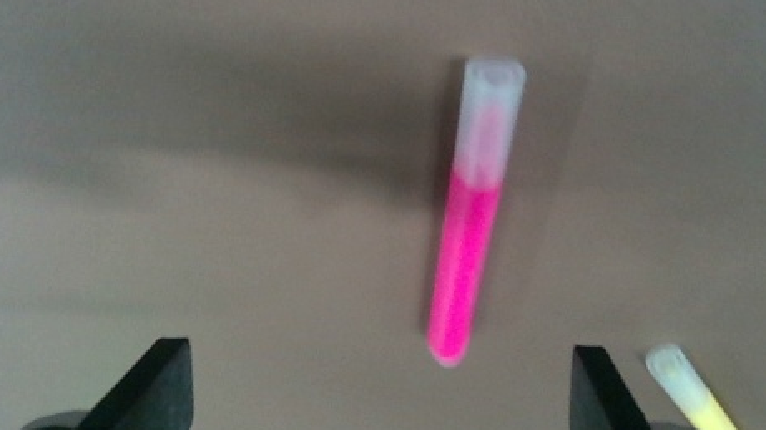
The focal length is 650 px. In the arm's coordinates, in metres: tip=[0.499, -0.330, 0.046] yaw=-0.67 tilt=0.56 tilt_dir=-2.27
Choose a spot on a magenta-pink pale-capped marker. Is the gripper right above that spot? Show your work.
Magenta-pink pale-capped marker: at (469, 233)
Going straight down, the gripper lands at: (391, 221)
Offset right in the picture ~ 0.025 m
Offset up in the picture ~ 0.003 m
Picture right, in the arm's axes = (cos(yaw), sin(yaw)) = (cos(-0.67), sin(-0.67)) = (0.784, -0.621)
Picture up, in the arm's axes = (-sin(yaw), cos(yaw)) = (0.621, 0.784)
Move = offset right * picture right + offset up * picture up = 0.025 * (0.784, -0.621) + 0.003 * (0.621, 0.784) = (0.021, -0.013) m
Target = tip + move = (0.499, -0.330) + (0.021, -0.013) = (0.520, -0.343) m
Distance to move = sqrt(0.021**2 + (-0.013)**2) = 0.025 m
Lined up (within 0.02 m)? 0.025 >= 0.02, so no
